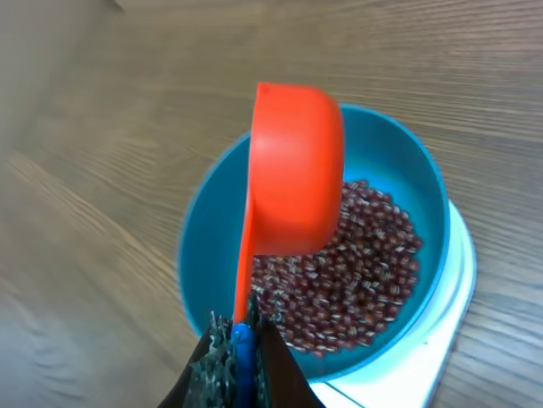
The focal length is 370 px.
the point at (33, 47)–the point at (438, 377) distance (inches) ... 35
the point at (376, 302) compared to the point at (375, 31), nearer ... point at (376, 302)
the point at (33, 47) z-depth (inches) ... 29
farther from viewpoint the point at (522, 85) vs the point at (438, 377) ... point at (522, 85)
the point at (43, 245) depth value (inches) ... 21
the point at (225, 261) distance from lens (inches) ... 11
